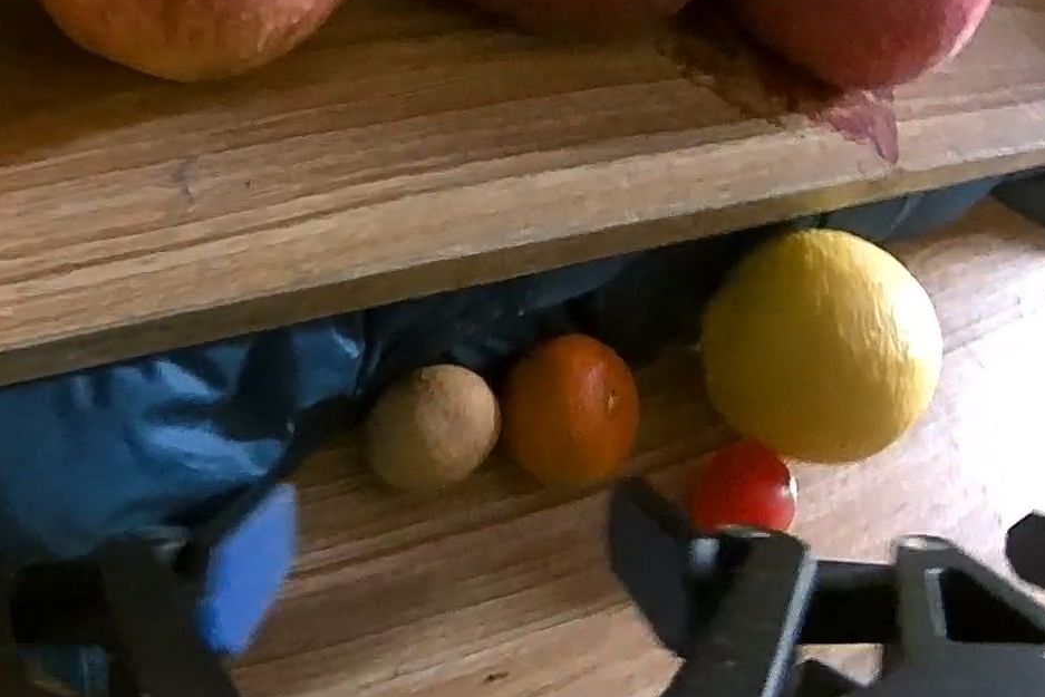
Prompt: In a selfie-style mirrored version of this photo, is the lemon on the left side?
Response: yes

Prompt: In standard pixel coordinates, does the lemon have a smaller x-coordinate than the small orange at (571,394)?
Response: no

